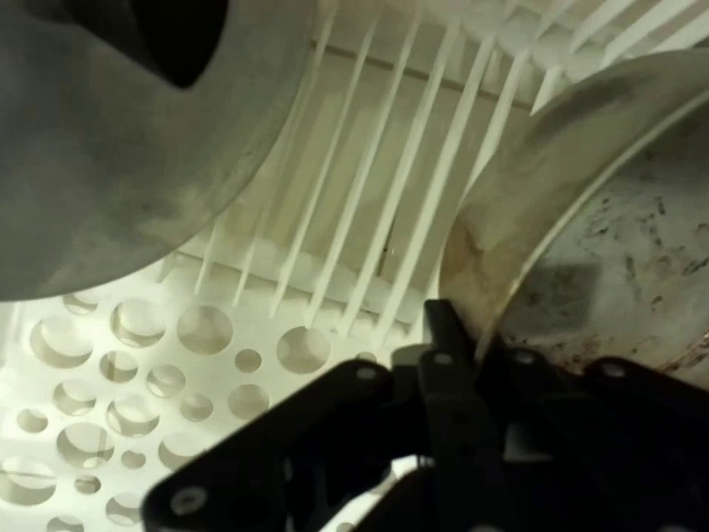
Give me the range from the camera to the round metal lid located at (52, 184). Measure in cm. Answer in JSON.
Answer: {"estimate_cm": 13}
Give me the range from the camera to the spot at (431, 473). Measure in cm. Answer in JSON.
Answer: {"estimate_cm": 9}
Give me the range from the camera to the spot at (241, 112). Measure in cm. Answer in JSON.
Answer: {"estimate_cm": 16}
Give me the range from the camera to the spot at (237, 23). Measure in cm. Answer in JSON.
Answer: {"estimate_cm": 15}
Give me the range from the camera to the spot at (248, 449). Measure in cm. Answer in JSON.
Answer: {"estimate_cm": 10}
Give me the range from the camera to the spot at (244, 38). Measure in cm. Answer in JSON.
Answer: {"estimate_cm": 15}
